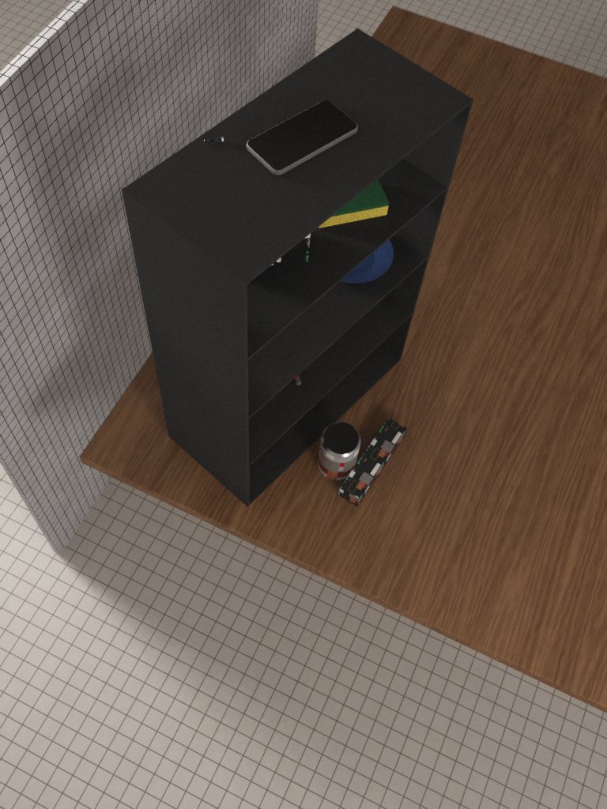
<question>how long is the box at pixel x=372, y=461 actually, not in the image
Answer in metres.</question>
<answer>0.19 m</answer>
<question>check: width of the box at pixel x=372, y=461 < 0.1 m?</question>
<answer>yep</answer>
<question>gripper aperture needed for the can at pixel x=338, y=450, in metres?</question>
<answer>0.07 m</answer>
